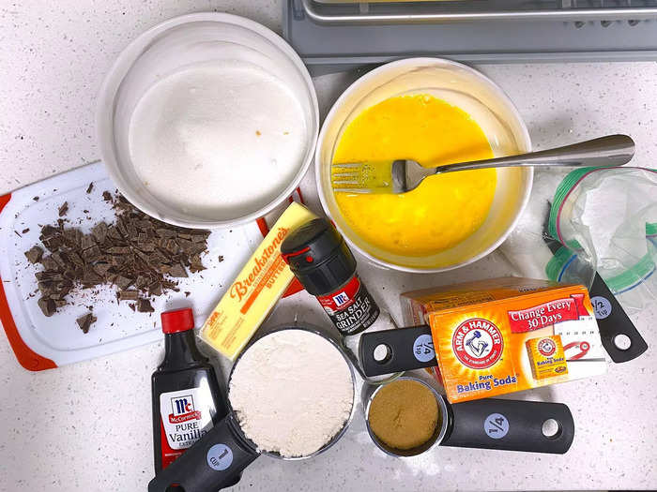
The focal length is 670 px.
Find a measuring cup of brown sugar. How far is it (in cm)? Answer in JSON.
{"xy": [461, 423], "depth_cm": 46.2}
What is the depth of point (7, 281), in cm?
50.1
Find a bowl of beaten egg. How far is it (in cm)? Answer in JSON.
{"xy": [428, 139], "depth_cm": 48.0}
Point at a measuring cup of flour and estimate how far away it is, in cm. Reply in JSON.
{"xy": [272, 409], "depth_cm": 47.2}
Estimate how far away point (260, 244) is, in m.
0.490
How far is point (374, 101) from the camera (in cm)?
48.1
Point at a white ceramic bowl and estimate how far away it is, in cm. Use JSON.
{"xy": [175, 57], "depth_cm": 47.0}
